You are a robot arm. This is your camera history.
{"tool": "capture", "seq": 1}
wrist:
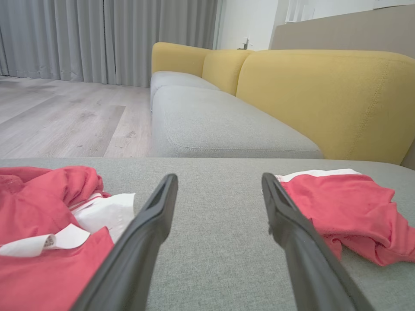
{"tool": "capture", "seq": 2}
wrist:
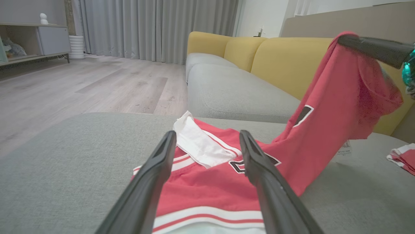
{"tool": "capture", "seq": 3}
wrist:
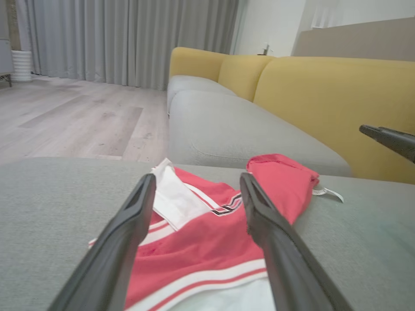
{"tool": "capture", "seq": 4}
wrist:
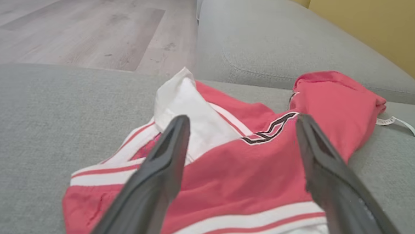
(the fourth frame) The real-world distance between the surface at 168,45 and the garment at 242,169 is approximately one hundred forty-four centimetres.
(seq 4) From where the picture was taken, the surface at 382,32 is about eighty-five centimetres away.
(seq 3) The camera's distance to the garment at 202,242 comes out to twenty centimetres.
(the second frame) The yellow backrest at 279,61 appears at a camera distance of one hundred fourteen centimetres.
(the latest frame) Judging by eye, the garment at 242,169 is twenty centimetres from the camera.
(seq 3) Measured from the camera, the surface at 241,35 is two hundred ninety-nine centimetres away.
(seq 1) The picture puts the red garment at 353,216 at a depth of twenty-one centimetres.
